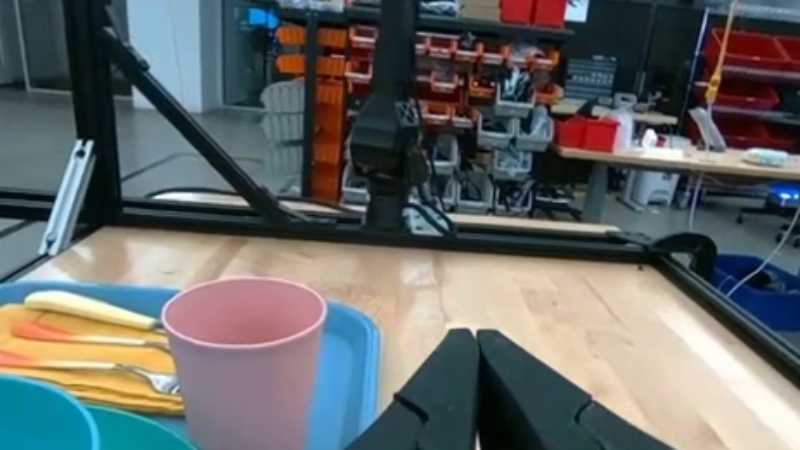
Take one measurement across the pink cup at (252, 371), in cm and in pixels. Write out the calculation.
Physical size ≈ 6.4 cm
Endpoints: (177, 371), (316, 371)
Size in pixels = 316 − 177 = 139 px
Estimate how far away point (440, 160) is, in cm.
215.9
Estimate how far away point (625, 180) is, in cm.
373.7
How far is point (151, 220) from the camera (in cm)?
67.3
